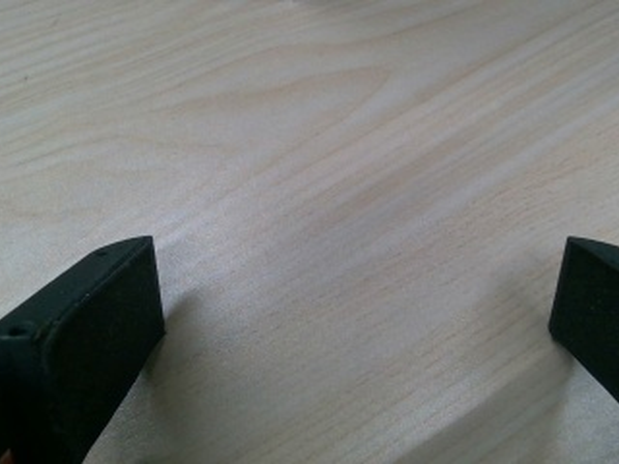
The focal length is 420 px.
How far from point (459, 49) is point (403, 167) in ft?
0.259

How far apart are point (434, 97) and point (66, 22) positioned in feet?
0.632

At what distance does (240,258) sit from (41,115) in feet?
0.383

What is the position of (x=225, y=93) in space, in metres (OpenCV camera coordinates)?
(-0.039, -0.065, 0.197)

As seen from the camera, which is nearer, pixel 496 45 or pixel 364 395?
pixel 364 395

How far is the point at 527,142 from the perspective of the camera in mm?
186

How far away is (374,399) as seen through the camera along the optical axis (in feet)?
0.470

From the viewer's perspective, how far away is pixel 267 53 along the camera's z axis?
0.207 metres

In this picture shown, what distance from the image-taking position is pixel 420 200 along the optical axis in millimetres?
173

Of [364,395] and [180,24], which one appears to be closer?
[364,395]

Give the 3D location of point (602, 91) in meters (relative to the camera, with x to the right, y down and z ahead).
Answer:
(0.145, -0.069, 0.203)

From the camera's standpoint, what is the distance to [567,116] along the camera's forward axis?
0.643 ft

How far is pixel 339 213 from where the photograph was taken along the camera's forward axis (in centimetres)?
17.2

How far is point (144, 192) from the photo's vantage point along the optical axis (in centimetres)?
17.5

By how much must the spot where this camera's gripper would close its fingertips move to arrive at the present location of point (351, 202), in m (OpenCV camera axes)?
(0.006, -0.020, 0.062)

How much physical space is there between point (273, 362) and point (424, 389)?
0.175ft

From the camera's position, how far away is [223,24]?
218 millimetres

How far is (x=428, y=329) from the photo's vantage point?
0.509ft

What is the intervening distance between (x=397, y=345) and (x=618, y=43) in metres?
0.202

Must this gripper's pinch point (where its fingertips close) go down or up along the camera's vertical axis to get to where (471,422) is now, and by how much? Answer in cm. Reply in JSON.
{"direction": "down", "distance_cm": 5.6}

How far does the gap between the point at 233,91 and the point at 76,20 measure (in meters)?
0.100

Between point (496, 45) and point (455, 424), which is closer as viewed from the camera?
point (455, 424)

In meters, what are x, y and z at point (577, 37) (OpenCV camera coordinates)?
(0.142, -0.103, 0.218)

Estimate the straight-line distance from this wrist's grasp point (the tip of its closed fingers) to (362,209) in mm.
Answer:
63

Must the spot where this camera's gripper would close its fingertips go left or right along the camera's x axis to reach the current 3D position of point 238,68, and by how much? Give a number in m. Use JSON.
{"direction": "left", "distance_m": 0.046}
